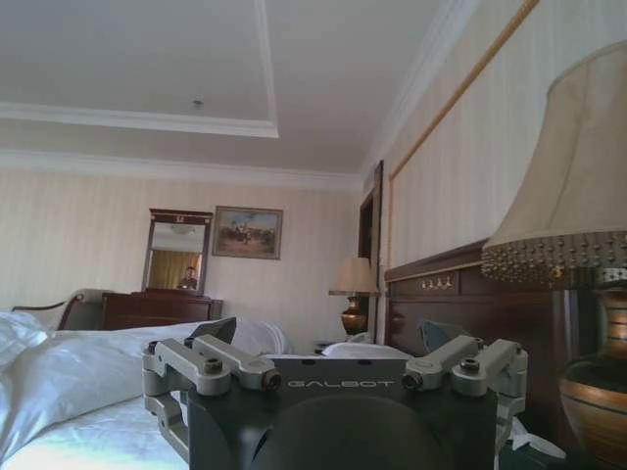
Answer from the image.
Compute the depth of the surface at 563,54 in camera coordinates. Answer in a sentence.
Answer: From where the picture was taken, the surface at 563,54 is about 108cm away.
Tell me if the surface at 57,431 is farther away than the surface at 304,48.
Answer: Nope.
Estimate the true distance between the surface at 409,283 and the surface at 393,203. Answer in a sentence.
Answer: As the crow flies, the surface at 409,283 to the surface at 393,203 is 94cm.
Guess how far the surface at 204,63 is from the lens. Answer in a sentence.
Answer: From where the picture was taken, the surface at 204,63 is about 279cm away.
